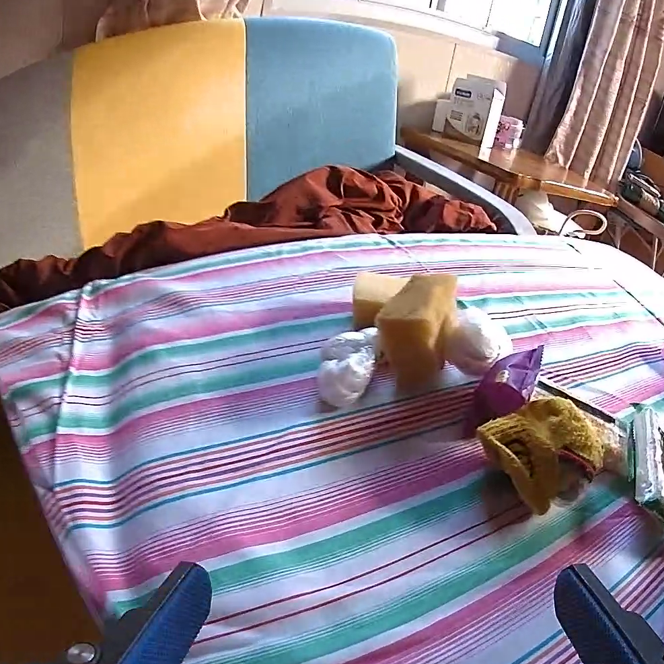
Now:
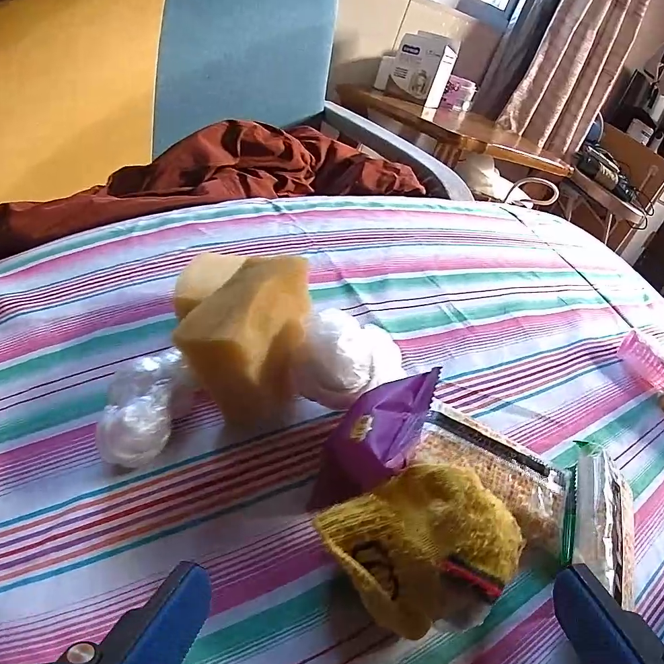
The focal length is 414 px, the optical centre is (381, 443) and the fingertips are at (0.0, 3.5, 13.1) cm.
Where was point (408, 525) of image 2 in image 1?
[537, 429]
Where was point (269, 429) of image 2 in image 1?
[427, 390]
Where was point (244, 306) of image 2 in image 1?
[425, 301]
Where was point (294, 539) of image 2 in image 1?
[455, 454]
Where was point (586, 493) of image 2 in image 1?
[641, 434]
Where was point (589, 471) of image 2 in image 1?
[643, 421]
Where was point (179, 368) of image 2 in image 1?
[376, 341]
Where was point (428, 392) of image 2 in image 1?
[538, 360]
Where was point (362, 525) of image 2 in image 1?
[510, 428]
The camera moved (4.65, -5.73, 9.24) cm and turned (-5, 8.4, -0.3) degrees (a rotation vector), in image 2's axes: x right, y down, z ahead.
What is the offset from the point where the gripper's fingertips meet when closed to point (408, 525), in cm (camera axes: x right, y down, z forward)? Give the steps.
In image 1: (537, 429)
Lens distortion: small
With the camera's turn undone = (537, 429) rotated by (5, -8.4, 0.3) degrees = (472, 395)
Parallax in y = 395 − 525 = -130 px
Pixels from centre = 395 − 443 = -48 px
Depth = (focal length × move down − pixels from centre × move ahead) ÷ parallax = (414 × (-5.73) − (-48) × 9.24) ÷ (-130) = (-2372.22 − (-443.52)) ÷ (-130) = -1928.7 ÷ (-130) = 14.8 cm
Right of the camera = (x − centre x) × depth ÷ focal length = (408 − 381) × 14.8 ÷ 414 = 1.0 cm
Down from the camera = (y − centre y) × depth ÷ focal length = (525 − 443) × 14.8 ÷ 414 = 2.9 cm
From the fingertips = (right, down, depth) − fingertips = (1.0, 2.9, 14.8) − (0.0, 3.5, 13.1) = (1.0, -0.6, 1.7) cm
Between the fingers? no
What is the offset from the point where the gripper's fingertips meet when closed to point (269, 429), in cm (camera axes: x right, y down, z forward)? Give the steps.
In image 1: (427, 390)
Lens distortion: small
With the camera's turn undone = (427, 390) rotated by (5, -8.4, 0.3) degrees = (367, 353)
Parallax in x = 367 − 269 = 98 px
Pixels from centre = 367 − 381 = -14 px
Depth = (focal length × move right − pixels from centre × move ahead) ÷ parallax = (414 × 4.65 − (-14) × 9.24) ÷ 98 = (1925.1 − (-129.36)) ÷ 98 = 2054.46 ÷ 98 = 21.0 cm
Right of the camera = (x − centre x) × depth ÷ focal length = (269 − 381) × 21.0 ÷ 414 = -5.7 cm
Down from the camera = (y − centre y) × depth ÷ focal length = (429 − 443) × 21.0 ÷ 414 = -0.7 cm
From the fingertips = (right, down, depth) − fingertips = (-5.7, -0.7, 21.0) − (0.0, 3.5, 13.1) = (-5.7, -4.2, 7.9) cm
Between the fingers? no
